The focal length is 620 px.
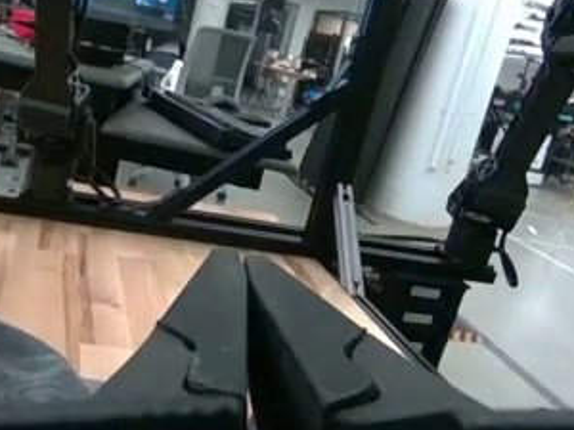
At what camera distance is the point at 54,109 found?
672mm

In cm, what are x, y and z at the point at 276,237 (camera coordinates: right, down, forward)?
(-1.8, 3.1, 86.7)

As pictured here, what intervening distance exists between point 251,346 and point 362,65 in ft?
2.54

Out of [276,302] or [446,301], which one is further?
[446,301]

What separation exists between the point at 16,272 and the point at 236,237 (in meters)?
0.33

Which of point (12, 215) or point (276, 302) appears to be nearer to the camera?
point (276, 302)

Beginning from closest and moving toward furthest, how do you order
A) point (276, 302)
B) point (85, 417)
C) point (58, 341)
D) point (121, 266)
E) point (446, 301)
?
point (85, 417) < point (276, 302) < point (58, 341) < point (121, 266) < point (446, 301)

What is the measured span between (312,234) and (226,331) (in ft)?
2.64

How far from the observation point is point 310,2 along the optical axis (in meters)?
4.87

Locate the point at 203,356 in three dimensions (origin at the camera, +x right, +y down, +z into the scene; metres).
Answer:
(-0.009, 0.016, 0.069)

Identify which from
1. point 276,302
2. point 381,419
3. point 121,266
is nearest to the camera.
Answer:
point 381,419

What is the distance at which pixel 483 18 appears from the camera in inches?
169.45

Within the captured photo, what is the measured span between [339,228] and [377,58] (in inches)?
9.02

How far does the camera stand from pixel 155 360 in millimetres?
68

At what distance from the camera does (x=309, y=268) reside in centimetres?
83.6

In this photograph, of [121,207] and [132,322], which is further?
[121,207]

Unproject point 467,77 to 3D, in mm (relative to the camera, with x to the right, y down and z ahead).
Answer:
(1202, -939, 4363)

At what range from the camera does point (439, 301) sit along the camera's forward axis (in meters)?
1.00

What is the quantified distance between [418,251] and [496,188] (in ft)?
0.49

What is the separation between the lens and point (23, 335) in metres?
0.37

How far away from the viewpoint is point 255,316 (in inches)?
3.39

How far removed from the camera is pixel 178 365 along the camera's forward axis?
0.07m
